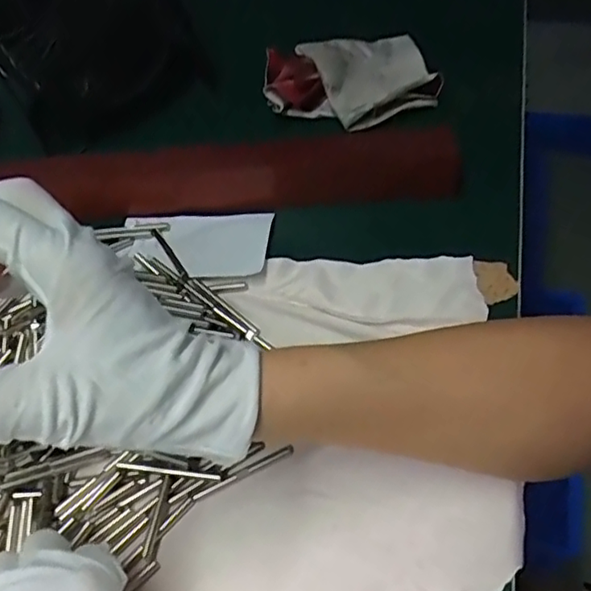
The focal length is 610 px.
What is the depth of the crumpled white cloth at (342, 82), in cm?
45.6
